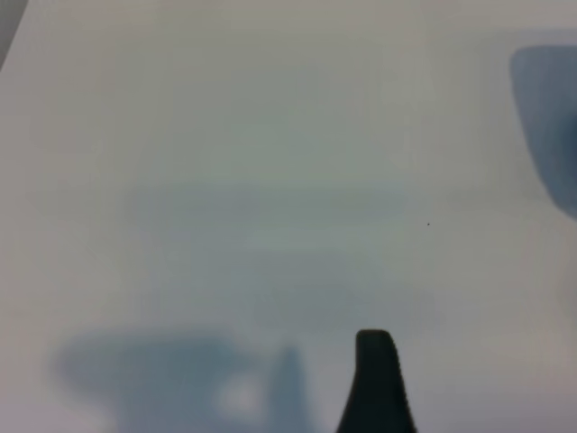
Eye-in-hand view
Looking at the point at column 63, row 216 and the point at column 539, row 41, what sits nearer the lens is the point at column 63, row 216.
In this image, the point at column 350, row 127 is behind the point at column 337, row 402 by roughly 12cm.
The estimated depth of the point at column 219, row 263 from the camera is 34cm.
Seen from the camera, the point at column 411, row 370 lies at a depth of 31cm.
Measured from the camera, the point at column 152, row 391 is 30cm away.
